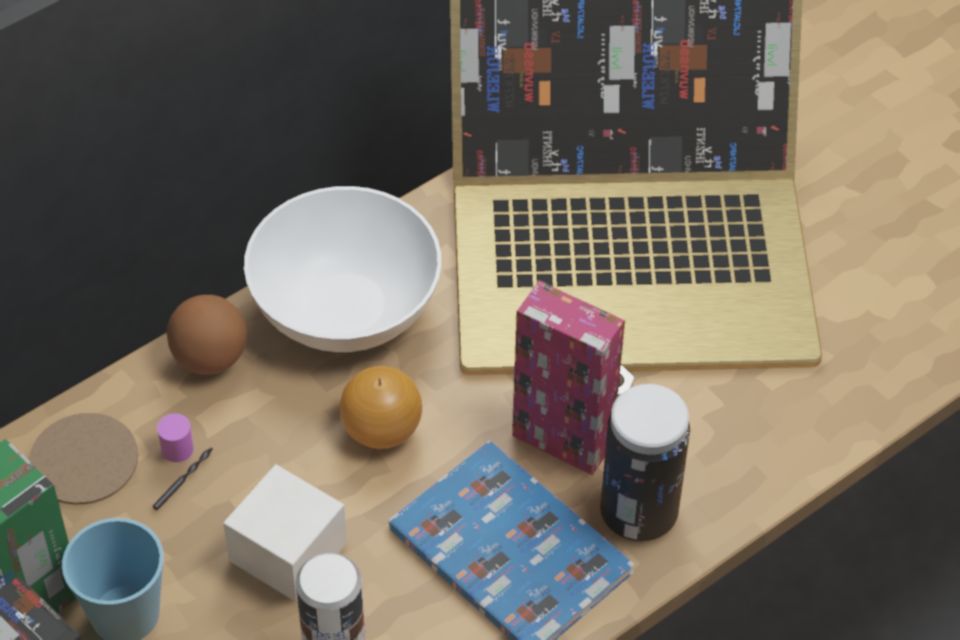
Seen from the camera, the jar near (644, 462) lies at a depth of 1.85 meters.
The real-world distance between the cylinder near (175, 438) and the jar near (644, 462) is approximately 0.43 meters.
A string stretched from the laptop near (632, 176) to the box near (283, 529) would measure 0.55 meters.
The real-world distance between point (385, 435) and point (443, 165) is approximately 0.70 meters.
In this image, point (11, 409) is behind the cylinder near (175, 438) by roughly 0.41 meters.
